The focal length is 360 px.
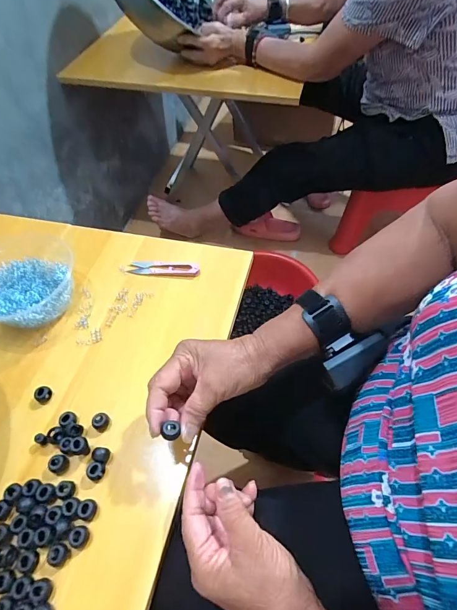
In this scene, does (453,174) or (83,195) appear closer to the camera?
(453,174)

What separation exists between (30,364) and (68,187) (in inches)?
29.34

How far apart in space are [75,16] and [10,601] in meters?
1.20

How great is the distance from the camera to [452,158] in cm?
81.1

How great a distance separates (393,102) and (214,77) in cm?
40.9

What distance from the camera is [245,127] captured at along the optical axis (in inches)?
54.50

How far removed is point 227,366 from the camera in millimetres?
328

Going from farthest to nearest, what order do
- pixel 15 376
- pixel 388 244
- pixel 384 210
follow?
pixel 384 210 → pixel 15 376 → pixel 388 244

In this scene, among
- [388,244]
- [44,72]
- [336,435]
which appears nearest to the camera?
[388,244]

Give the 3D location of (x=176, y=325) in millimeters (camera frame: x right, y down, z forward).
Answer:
(-67, 29, 468)

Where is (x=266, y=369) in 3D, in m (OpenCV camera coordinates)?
(0.037, 0.062, 0.334)

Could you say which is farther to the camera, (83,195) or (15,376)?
(83,195)

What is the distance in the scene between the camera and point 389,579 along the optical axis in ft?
0.80

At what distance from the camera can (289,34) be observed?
3.246 ft

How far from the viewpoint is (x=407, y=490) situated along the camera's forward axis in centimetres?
22.8

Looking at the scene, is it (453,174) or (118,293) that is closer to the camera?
(118,293)

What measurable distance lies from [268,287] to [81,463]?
79.3 centimetres

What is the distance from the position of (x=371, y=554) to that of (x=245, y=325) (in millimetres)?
751

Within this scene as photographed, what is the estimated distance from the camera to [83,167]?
1.08 m

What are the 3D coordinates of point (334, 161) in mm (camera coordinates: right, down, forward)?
(267, -357, 910)

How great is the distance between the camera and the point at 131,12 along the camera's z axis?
2.588 ft

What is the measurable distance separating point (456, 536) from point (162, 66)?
1.02 meters

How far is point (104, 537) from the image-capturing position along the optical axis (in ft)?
1.08
